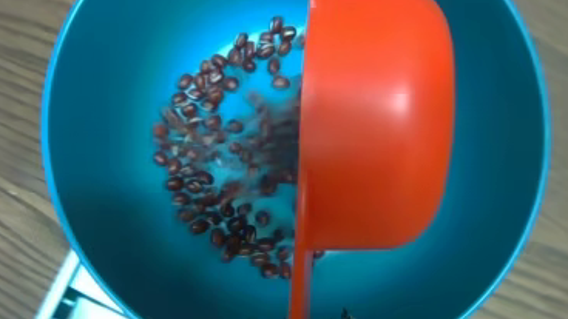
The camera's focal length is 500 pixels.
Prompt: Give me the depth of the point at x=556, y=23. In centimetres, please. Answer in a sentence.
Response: Along the camera's viewing axis, the point at x=556, y=23 is 28.3 cm out.

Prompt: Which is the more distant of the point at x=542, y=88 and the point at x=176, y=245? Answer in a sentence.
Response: Of the two, the point at x=542, y=88 and the point at x=176, y=245, the farther is the point at x=176, y=245.

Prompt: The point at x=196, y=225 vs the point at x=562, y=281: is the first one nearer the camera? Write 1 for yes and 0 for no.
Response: 1

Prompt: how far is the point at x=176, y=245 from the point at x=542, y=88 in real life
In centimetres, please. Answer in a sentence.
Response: Going straight from the point at x=542, y=88 to the point at x=176, y=245 covers 14.7 cm.

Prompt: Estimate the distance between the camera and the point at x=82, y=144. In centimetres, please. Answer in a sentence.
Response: The point at x=82, y=144 has a depth from the camera of 17.4 cm.

